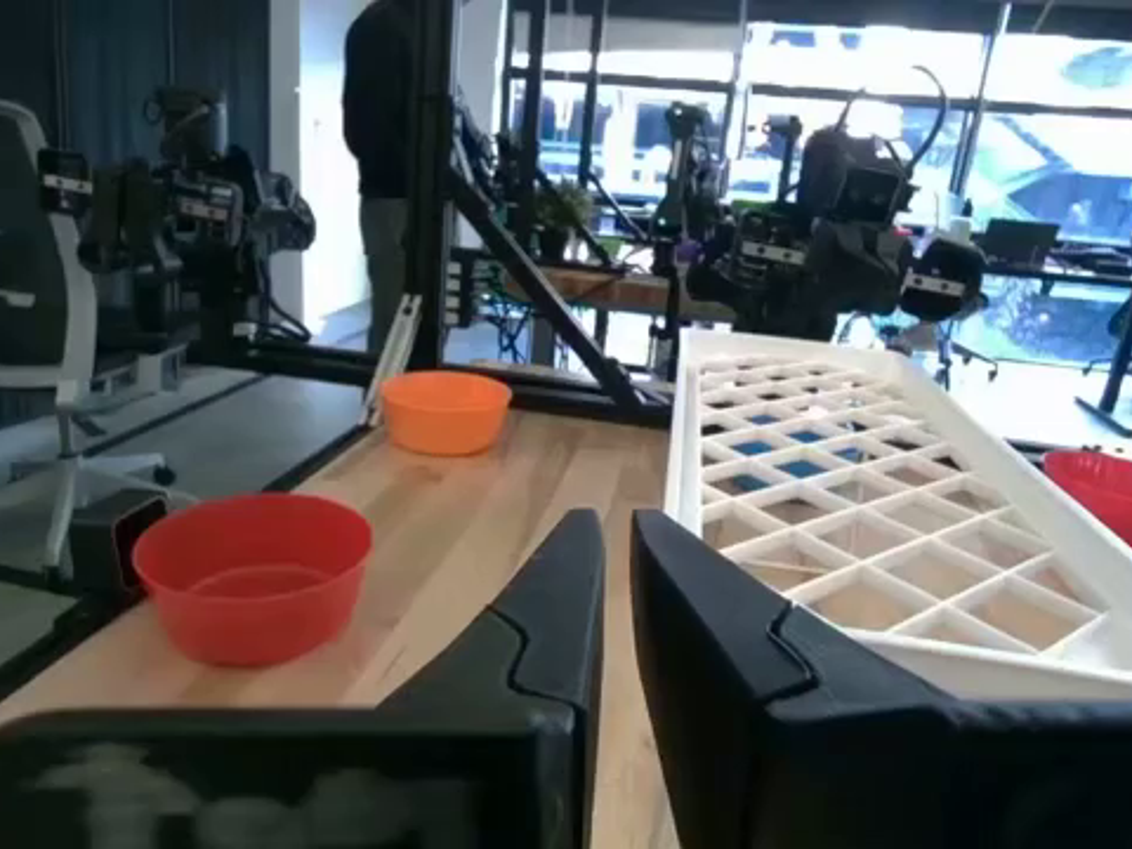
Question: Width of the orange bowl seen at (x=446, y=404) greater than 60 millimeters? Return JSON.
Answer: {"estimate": true}

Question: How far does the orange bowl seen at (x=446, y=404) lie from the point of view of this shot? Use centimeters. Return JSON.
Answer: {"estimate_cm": 72.1}

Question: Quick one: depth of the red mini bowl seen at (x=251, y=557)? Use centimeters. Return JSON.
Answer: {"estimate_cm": 45.4}

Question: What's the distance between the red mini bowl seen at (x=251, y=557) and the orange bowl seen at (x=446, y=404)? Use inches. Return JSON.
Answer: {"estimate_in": 11.6}

